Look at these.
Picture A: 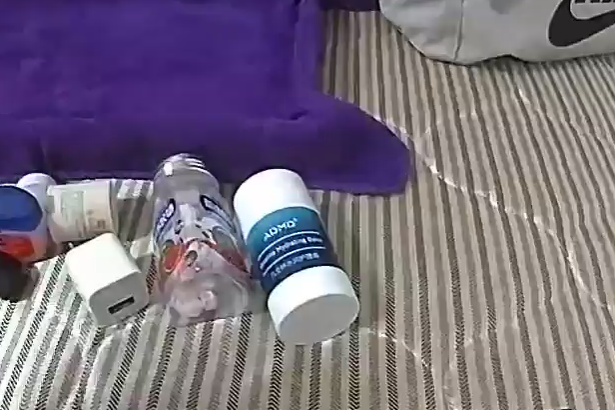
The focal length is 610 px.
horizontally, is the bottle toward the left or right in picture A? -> Left.
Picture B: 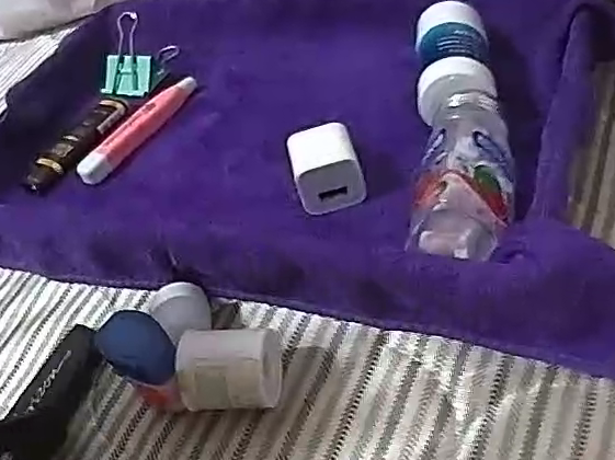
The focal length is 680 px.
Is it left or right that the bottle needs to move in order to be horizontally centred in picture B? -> Left.
